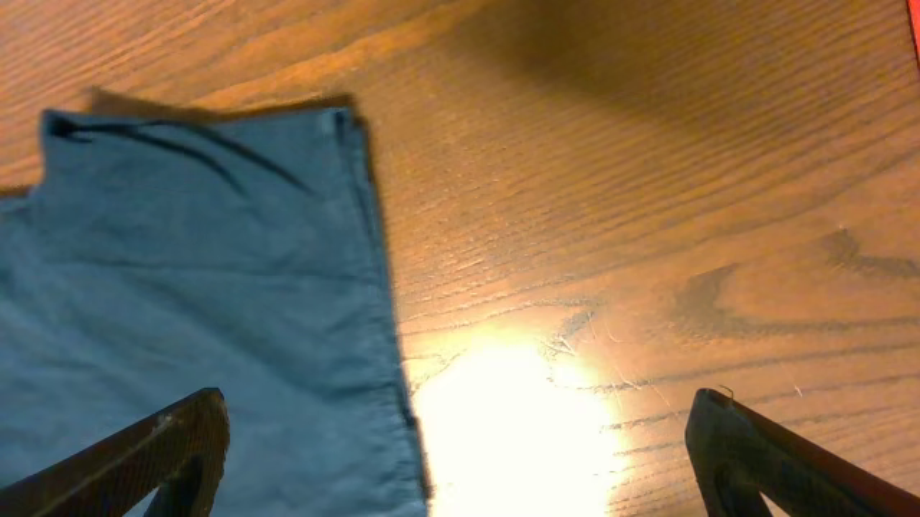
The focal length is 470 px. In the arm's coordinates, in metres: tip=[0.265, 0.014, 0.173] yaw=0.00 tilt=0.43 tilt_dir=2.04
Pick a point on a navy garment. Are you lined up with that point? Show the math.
Navy garment: at (193, 260)
Going straight down, the gripper lands at: (521, 299)
Error right in the picture ≈ -0.225 m
Error up in the picture ≈ 0.020 m
Picture right, in the arm's axes = (cos(yaw), sin(yaw)) = (cos(0.00), sin(0.00)) = (1.000, 0.000)
Picture up, in the arm's axes = (-sin(yaw), cos(yaw)) = (0.000, 1.000)
Move = error right × picture right + error up × picture up = -0.225 × (1.000, 0.000) + 0.020 × (0.000, 1.000) = (-0.225, 0.020) m
Target = tip + move = (0.265, 0.014) + (-0.225, 0.020) = (0.040, 0.034) m
Length of the move = √((-0.225)² + 0.020²) = 0.226 m
Lined up (within 0.02 m)? 0.226 ≥ 0.02, so no
